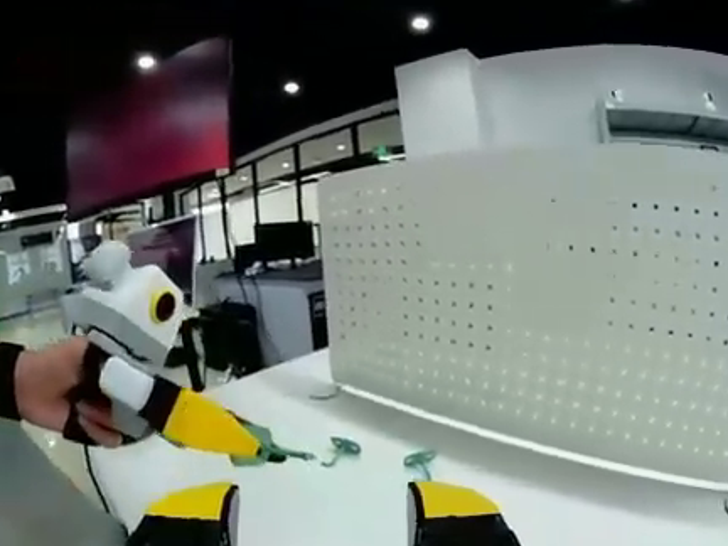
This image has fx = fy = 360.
What's farther from the viewpoint: the spot at (216, 88) or the spot at (290, 337)? Answer: the spot at (290, 337)
Need to know the nearer one: the spot at (444, 128) or the spot at (445, 535). Answer: the spot at (445, 535)
Could you estimate how far the spot at (241, 390) is from the camera in millimeters? Answer: 616 mm
How much depth separates the spot at (607, 336) from the spot at (514, 69) in millimeters? Answer: 2101 mm
